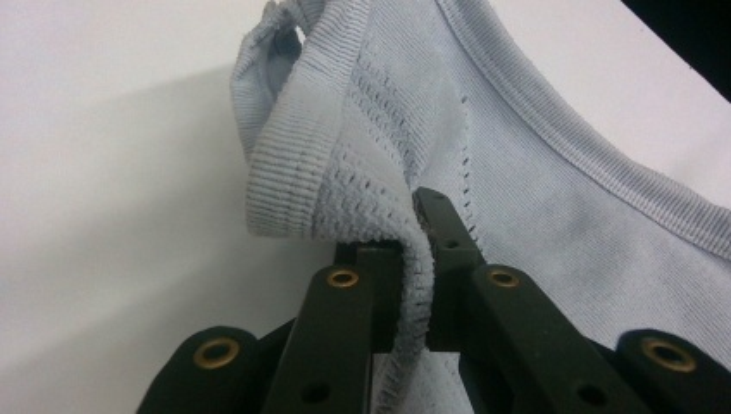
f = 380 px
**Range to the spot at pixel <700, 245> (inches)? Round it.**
approx. 9 inches

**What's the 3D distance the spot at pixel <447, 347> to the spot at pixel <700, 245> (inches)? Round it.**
approx. 9 inches

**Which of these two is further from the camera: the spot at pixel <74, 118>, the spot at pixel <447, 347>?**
the spot at pixel <74, 118>

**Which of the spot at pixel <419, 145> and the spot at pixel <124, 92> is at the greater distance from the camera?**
the spot at pixel <124, 92>

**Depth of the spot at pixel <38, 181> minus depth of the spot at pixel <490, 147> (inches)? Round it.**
approx. -2 inches

